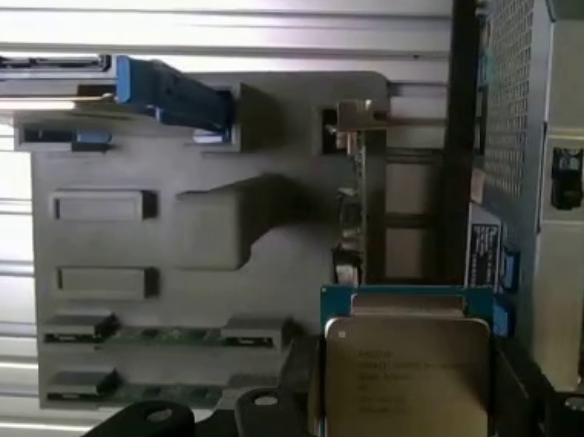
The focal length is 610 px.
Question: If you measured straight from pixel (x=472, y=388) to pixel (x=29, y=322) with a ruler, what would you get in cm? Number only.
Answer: 34.0

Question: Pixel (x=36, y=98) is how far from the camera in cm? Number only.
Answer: 22.2

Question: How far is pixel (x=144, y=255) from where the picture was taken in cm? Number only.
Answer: 37.7

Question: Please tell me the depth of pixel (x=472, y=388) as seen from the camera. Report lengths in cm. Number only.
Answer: 13.8

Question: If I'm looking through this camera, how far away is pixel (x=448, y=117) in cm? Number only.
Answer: 33.3

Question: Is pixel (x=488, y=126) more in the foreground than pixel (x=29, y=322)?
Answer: Yes.

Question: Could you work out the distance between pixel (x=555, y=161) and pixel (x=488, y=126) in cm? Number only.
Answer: 10.6

